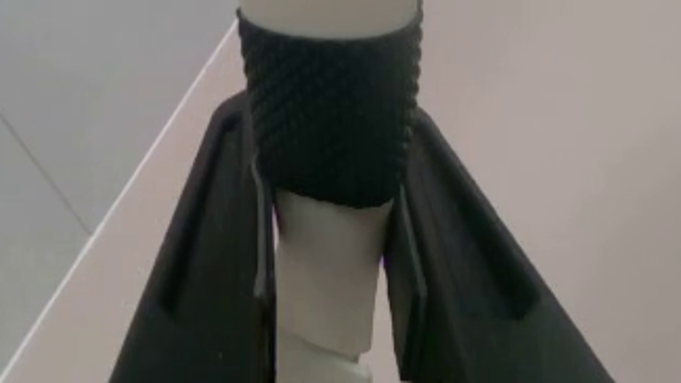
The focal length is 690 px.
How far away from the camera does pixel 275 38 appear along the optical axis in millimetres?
73

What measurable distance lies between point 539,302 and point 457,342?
0.01 metres

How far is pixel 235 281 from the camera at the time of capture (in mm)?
78

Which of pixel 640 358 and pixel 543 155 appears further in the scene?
pixel 543 155

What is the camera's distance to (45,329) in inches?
22.02

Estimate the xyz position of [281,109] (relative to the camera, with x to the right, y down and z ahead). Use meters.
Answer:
(-0.007, -0.010, 0.079)

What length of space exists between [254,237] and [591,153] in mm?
510

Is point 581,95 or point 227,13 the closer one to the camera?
point 581,95

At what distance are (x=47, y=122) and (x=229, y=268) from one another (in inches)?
21.21

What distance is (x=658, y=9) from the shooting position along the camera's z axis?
666mm

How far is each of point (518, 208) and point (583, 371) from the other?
0.47m

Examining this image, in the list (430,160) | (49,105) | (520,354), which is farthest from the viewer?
(49,105)

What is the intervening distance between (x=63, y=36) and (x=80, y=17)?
0.094 feet

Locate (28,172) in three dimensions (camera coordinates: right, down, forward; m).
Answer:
(-0.262, -0.015, 0.542)

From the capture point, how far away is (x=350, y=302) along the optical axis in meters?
0.11

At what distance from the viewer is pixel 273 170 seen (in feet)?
0.28

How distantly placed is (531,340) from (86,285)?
0.57 meters

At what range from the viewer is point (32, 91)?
1.771 feet

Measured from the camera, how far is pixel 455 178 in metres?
0.09

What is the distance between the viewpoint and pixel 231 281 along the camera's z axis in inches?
3.07

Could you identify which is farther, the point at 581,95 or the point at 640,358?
the point at 581,95

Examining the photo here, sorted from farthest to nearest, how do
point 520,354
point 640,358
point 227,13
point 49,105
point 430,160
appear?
1. point 227,13
2. point 49,105
3. point 640,358
4. point 430,160
5. point 520,354

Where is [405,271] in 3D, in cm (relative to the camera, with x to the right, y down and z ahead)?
(0.8, 1.0, 8.5)
